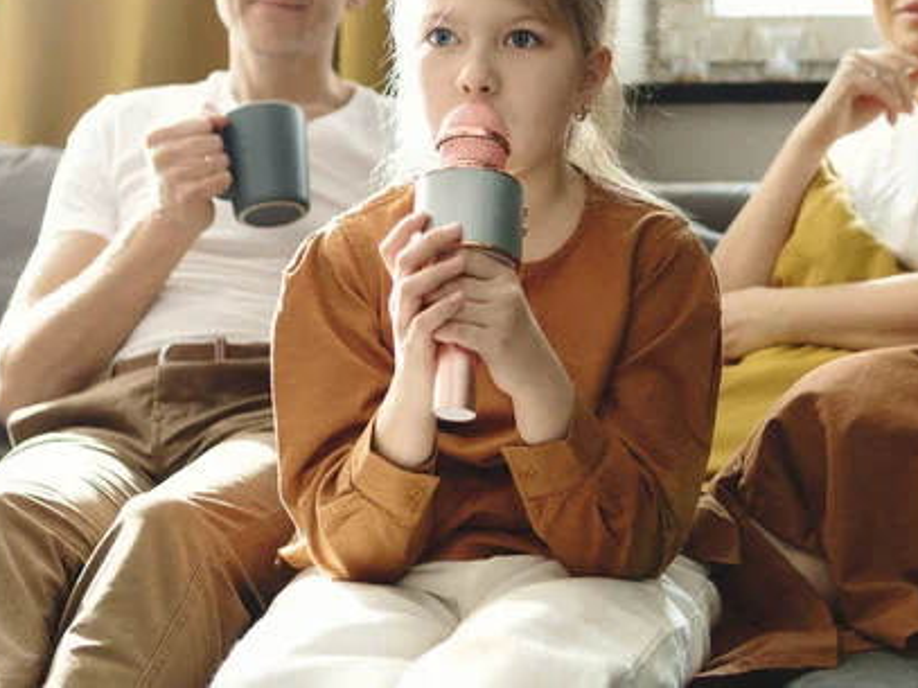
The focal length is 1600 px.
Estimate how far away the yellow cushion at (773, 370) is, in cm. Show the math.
Edge pixels: (844, 189), (708, 477)
Real size: about 37.1 cm
Size in the image = sqrt((844 - 708)^2 + (477 - 189)^2) = 318 px
Depth = focal length * real size / size in the image = 1600 * 37.1 / 318 = 186.7 cm
